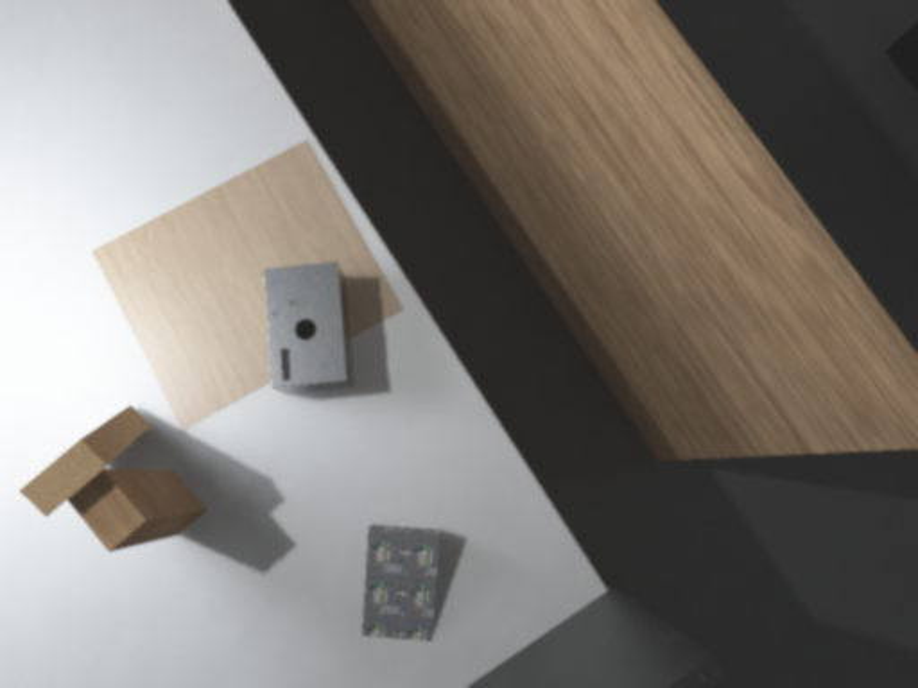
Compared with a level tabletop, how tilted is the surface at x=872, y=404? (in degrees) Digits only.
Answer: 90
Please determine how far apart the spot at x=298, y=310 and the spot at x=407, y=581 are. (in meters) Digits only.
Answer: 0.38
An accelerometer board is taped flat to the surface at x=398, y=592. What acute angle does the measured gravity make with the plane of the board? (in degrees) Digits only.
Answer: 70
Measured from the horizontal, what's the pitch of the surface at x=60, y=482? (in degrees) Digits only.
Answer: 18
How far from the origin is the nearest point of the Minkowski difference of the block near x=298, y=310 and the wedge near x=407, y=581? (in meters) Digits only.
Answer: 0.19
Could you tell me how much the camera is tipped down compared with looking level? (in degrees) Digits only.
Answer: 80
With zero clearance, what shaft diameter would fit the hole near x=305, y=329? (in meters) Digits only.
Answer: 0.03
